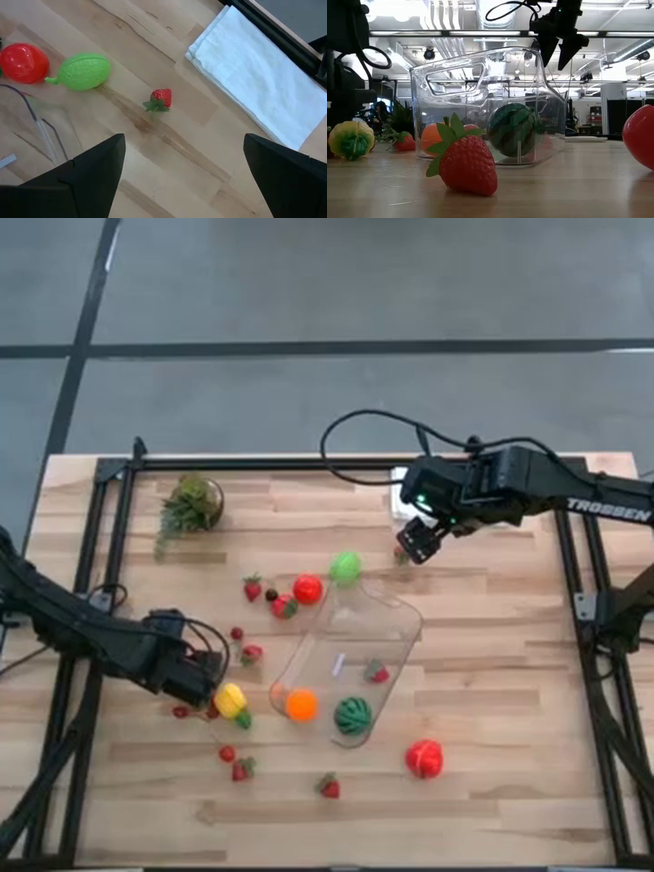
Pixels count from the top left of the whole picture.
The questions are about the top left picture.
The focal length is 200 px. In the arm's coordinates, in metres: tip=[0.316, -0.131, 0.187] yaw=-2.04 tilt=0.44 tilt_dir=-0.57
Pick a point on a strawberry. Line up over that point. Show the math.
Strawberry: pixel (160, 99)
Where the gripper would land: (172, 131)
Error right in the picture ≈ -0.018 m
Error up in the picture ≈ 0.046 m
Picture right, in the arm's axes = (cos(yaw), sin(yaw)) = (cos(-2.04), sin(-2.04)) = (-0.452, -0.892)
Picture up, in the arm's axes = (-sin(yaw), cos(yaw)) = (0.892, -0.452)
Move = error right × picture right + error up × picture up = -0.018 × (-0.452, -0.892) + 0.046 × (0.892, -0.452) = (0.049, -0.005) m
Target = tip + move = (0.316, -0.131) + (0.049, -0.005) = (0.365, -0.136) m
Length of the move = √(0.049² + (-0.005)²) = 0.049 m
Lined up to begin with (within 0.02 m)? 0.049 ≥ 0.02, so no
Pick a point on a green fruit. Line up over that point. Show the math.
Green fruit: pixel (84, 71)
Where the gripper would land: (172, 131)
Error right in the picture ≈ -0.117 m
Error up in the picture ≈ 0.079 m
Picture right, in the arm's axes = (cos(yaw), sin(yaw)) = (cos(-2.04), sin(-2.04)) = (-0.452, -0.892)
Picture up, in the arm's axes = (-sin(yaw), cos(yaw)) = (0.892, -0.452)
Move = error right × picture right + error up × picture up = -0.117 × (-0.452, -0.892) + 0.079 × (0.892, -0.452) = (0.123, 0.069) m
Target = tip + move = (0.316, -0.131) + (0.123, 0.069) = (0.439, -0.062) m
Length of the move = √(0.123² + 0.069²) = 0.141 m
Lined up to begin with (within 0.02 m)? 0.141 ≥ 0.02, so no
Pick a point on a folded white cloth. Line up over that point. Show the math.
Folded white cloth: pixel (260, 76)
Where the gripper would land: (172, 131)
Error right in the picture ≈ 0.142 m
Error up in the picture ≈ 0.089 m
Picture right, in the arm's axes = (cos(yaw), sin(yaw)) = (cos(-2.04), sin(-2.04)) = (-0.452, -0.892)
Picture up, in the arm's axes = (-sin(yaw), cos(yaw)) = (0.892, -0.452)
Move = error right × picture right + error up × picture up = 0.142 × (-0.452, -0.892) + 0.089 × (0.892, -0.452) = (0.015, -0.167) m
Target = tip + move = (0.316, -0.131) + (0.015, -0.167) = (0.331, -0.298) m
Length of the move = √(0.015² + (-0.167)²) = 0.168 m
Lined up to begin with (within 0.02 m)? 0.168 ≥ 0.02, so no
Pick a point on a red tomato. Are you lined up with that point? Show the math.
Red tomato: pixel (24, 62)
Where the gripper would land: (172, 131)
Error right in the picture ≈ -0.195 m
Error up in the picture ≈ 0.090 m
Picture right, in the arm's axes = (cos(yaw), sin(yaw)) = (cos(-2.04), sin(-2.04)) = (-0.452, -0.892)
Picture up, in the arm's axes = (-sin(yaw), cos(yaw)) = (0.892, -0.452)
Move = error right × picture right + error up × picture up = -0.195 × (-0.452, -0.892) + 0.090 × (0.892, -0.452) = (0.168, 0.133) m
Target = tip + move = (0.316, -0.131) + (0.168, 0.133) = (0.484, 0.002) m
Length of the move = √(0.168² + 0.133²) = 0.214 m
Lined up (within 0.02 m)? 0.214 ≥ 0.02, so no
